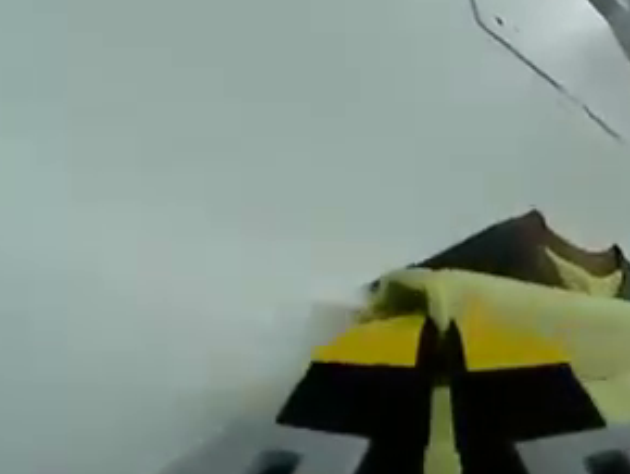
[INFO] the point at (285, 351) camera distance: 13.6 cm
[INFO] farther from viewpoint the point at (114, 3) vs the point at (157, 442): The point at (114, 3)
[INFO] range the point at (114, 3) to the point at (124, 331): 11.1 cm
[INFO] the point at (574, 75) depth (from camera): 44.7 cm
